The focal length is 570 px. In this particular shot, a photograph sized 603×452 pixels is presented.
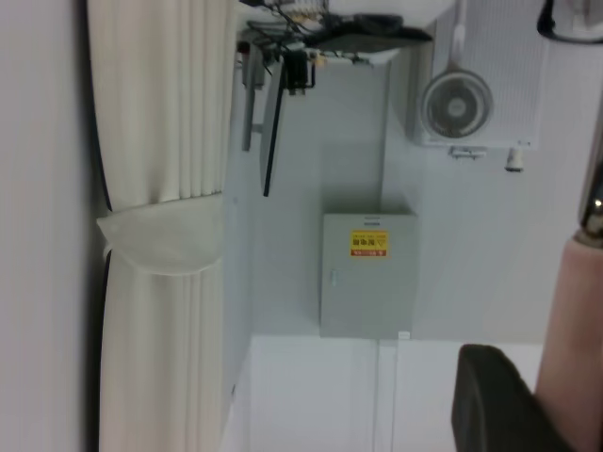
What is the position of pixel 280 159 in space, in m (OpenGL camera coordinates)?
(-0.083, 0.348, -2.777)

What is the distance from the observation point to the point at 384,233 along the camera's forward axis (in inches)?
107.45

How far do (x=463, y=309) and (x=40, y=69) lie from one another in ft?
8.311

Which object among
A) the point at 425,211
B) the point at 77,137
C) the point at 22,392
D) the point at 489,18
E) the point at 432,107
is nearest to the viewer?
the point at 22,392

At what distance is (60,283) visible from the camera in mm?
670

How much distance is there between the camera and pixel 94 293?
2.509 ft

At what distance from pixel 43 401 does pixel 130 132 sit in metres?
0.329

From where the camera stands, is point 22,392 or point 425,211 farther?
point 425,211

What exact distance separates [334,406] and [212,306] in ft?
7.509

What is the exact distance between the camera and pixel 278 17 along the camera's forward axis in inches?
53.33

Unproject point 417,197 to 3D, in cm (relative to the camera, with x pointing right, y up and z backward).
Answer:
(57.9, 16.3, -275.8)

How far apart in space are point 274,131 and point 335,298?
4.829 ft

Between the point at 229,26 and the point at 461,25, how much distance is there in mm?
1721

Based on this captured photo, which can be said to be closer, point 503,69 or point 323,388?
point 503,69

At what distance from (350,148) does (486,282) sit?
93.0 cm

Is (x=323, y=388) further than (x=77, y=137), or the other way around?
(x=323, y=388)

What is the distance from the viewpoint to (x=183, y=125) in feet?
2.417

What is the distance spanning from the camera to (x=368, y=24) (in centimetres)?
137.8

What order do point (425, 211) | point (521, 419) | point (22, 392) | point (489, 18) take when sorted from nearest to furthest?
point (521, 419) < point (22, 392) < point (489, 18) < point (425, 211)

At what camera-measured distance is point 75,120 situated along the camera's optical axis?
0.687 m

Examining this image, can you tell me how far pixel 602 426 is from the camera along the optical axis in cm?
10.7

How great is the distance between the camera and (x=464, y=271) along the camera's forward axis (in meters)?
2.797

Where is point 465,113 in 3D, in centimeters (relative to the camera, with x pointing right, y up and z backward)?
(58.2, 40.8, -199.2)
